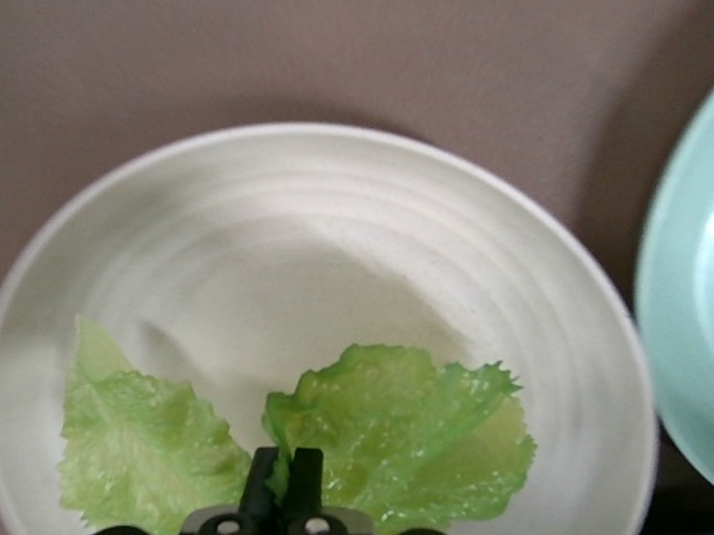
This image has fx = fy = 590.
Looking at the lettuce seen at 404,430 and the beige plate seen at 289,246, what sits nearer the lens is the lettuce.
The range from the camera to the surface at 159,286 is 20.2cm.
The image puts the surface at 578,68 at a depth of 18.8cm.
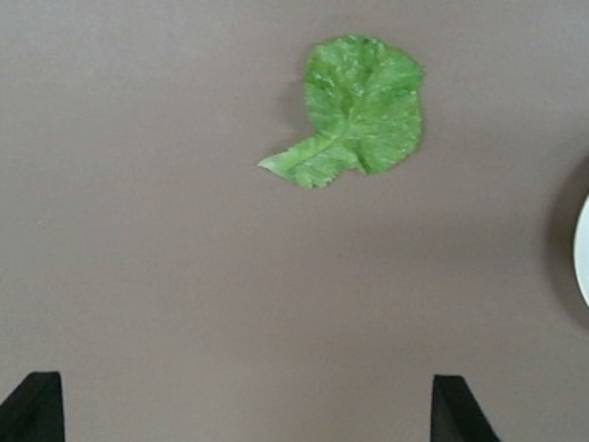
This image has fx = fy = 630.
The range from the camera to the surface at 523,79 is 57.6cm.
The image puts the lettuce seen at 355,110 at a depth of 57.3cm.
